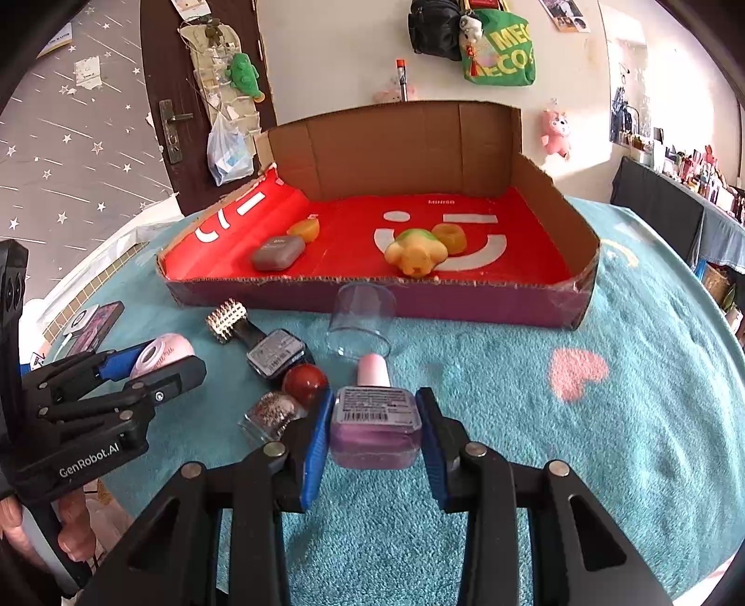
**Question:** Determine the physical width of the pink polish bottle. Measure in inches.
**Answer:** 1.3

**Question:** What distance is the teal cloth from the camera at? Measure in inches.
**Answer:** 3.8

